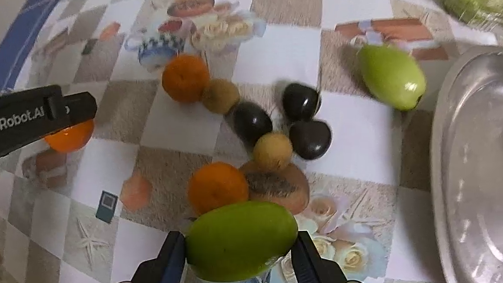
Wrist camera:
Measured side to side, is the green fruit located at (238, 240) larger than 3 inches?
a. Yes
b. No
b
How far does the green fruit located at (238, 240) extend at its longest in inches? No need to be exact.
2 inches
